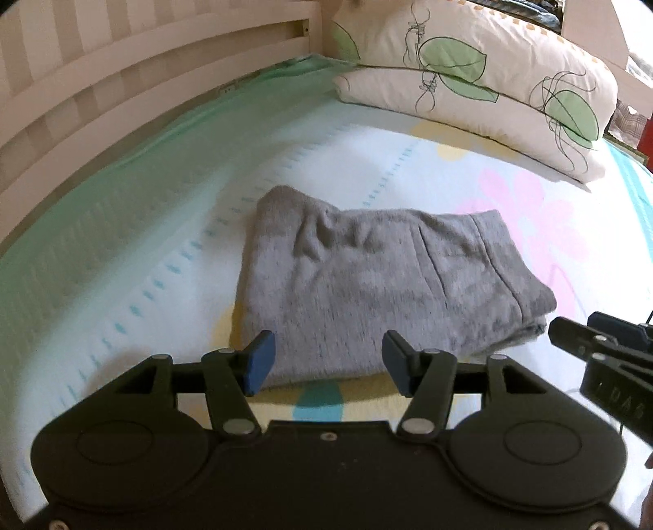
The point at (176, 264) — depth? Answer in a sentence. -> I'd say 292 mm.
what is distance of the headboard at (122, 73) to the camera
Answer in a sentence. -> Its depth is about 406 mm.
Would the grey pants at (367, 285) be farther from the viewpoint than the bed at (122, 244)? Return a boolean. -> false
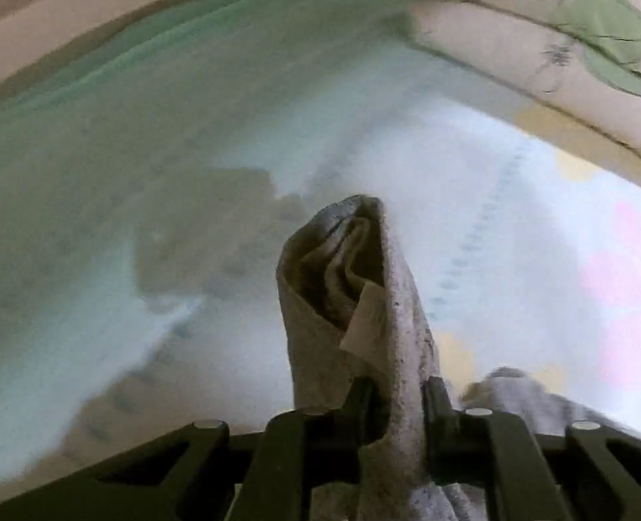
The bed at (530, 213) — depth? Answer in a sentence. -> I'd say 532 mm.
what is distance of the point at (517, 114) to the camera
Answer in a sentence. -> Its depth is about 631 mm.
Would the point at (572, 445) be farther from the viewpoint than the point at (262, 145)? Return a boolean. -> false
